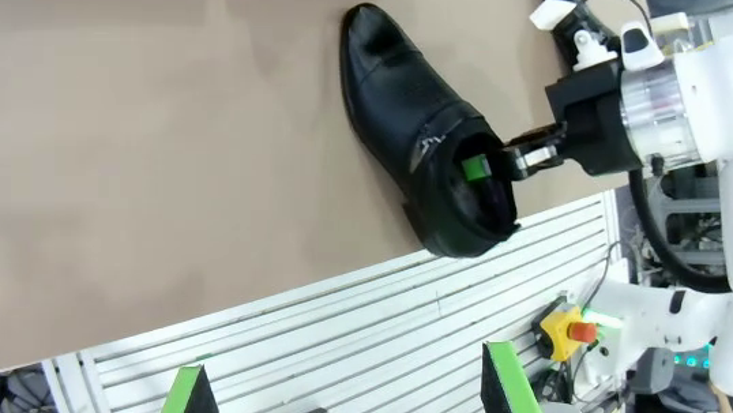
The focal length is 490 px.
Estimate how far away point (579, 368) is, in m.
0.851
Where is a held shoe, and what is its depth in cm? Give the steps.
Position in the image: (412, 116)
Edge pixels: (373, 157), (467, 101)
Size in pixels = sqrt((467 - 373)**2 + (157 - 101)**2) = 109 px
Physical size ~ 10.5 cm
Depth = focal length * physical size / size in pixels = 490 * 10.5 / 109 = 47.2 cm
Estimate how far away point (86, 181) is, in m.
0.361
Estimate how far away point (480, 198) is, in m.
0.448
